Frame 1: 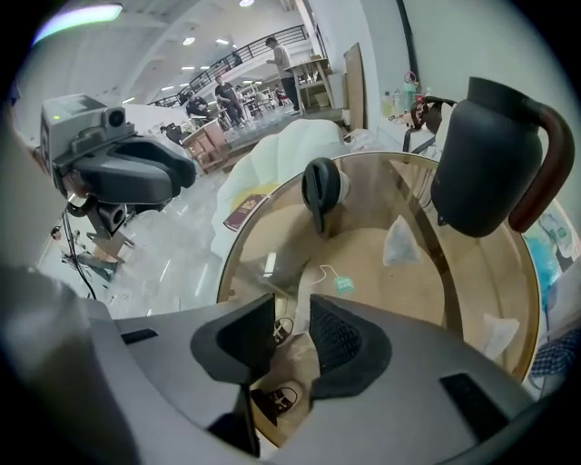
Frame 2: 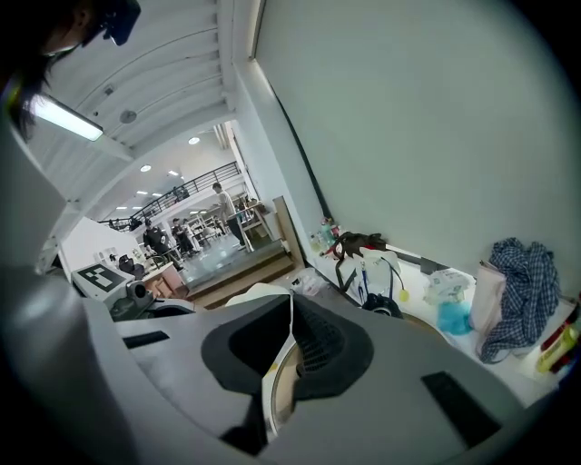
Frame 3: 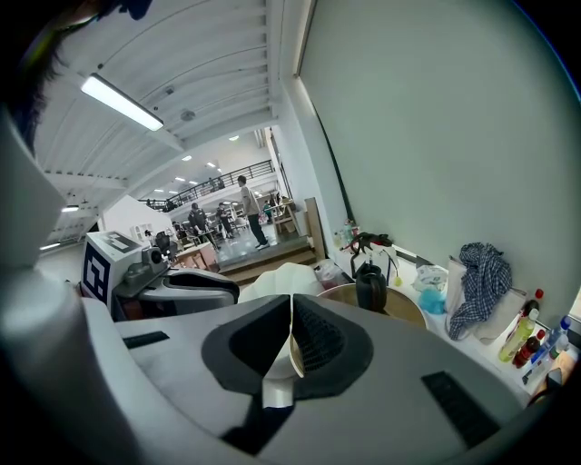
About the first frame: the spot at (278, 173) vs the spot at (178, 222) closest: spot at (278, 173)
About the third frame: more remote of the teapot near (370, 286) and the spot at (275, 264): spot at (275, 264)
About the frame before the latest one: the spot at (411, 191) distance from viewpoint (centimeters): 45.4
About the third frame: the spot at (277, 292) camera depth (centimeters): 118.5
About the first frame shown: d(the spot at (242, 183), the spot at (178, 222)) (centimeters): 125.2
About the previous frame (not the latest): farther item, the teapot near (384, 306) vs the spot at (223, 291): spot at (223, 291)
